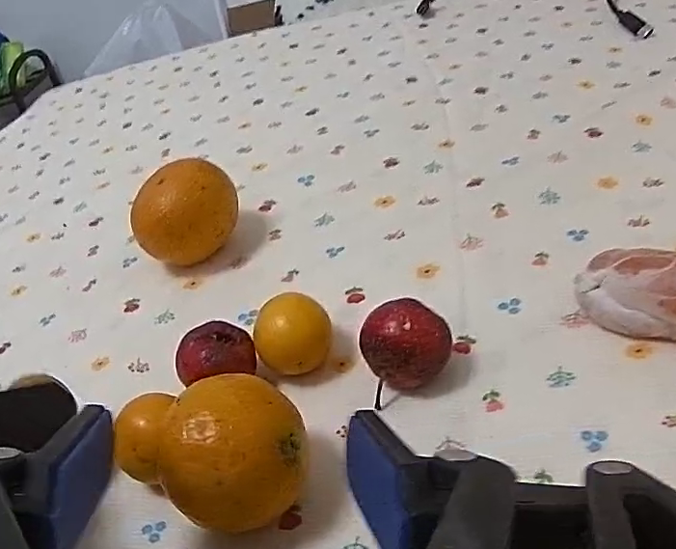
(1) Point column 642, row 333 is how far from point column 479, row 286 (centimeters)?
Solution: 5.9 cm.
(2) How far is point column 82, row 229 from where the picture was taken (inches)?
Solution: 13.2 in.
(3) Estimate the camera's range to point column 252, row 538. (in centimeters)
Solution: 17.6 cm.
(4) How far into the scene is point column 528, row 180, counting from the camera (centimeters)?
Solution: 27.3 cm.
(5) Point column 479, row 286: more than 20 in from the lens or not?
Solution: No.
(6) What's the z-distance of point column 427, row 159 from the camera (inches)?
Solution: 12.1 in.
